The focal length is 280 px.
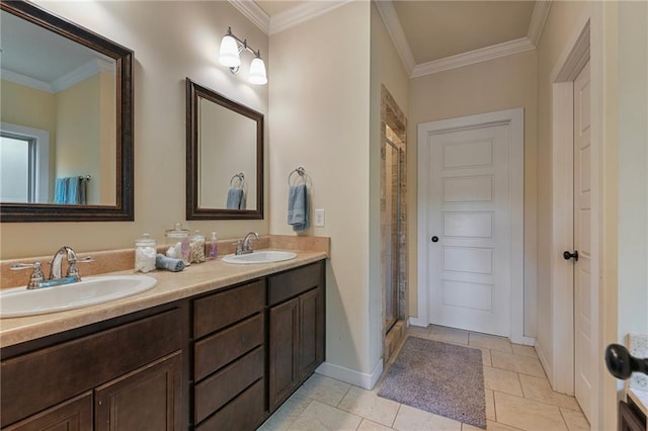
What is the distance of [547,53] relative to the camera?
2131 millimetres

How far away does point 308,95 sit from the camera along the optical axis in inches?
83.9

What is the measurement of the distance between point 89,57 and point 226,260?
3.83 ft

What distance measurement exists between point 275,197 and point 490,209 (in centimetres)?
207

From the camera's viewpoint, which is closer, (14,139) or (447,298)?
(14,139)

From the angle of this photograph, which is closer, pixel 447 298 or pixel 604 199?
pixel 604 199

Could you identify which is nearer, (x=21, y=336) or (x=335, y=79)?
(x=21, y=336)

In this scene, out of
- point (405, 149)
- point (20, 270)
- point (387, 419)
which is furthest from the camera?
point (405, 149)

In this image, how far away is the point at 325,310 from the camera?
6.67ft

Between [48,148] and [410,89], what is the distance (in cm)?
303

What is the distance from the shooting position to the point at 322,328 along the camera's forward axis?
6.58 feet

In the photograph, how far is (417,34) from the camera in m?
2.48

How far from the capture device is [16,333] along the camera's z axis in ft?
2.23

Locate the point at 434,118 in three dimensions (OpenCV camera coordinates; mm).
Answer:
(1160, -1012, 2957)

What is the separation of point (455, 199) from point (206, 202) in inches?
93.3

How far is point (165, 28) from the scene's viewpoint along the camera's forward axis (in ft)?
5.19

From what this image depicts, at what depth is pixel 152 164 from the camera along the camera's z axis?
152 cm

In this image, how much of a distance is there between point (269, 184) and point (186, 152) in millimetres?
722

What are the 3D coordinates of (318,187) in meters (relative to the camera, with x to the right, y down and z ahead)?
(-0.04, -0.21, 2.08)

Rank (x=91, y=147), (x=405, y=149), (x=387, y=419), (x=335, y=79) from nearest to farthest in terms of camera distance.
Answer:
(x=91, y=147)
(x=387, y=419)
(x=335, y=79)
(x=405, y=149)

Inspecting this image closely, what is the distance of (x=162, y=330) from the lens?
1011 millimetres

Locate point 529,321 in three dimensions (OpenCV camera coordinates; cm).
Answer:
(186, 96, 257)

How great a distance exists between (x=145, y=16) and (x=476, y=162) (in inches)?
112
